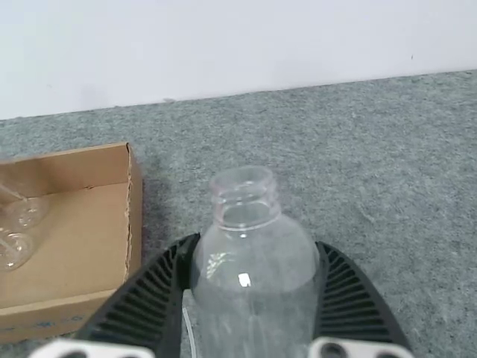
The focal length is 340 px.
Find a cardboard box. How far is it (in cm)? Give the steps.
Location: (86, 253)
Edges: (71, 151), (71, 331)
Size in pixels = 331 − 151 = 180 px
Actual size ≈ 16.4 cm
Depth = focal length × actual size / size in pixels = 340 × 16.4 / 180 = 31.0 cm
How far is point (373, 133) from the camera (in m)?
0.416
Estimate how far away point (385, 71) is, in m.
0.489
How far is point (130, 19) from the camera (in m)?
0.389
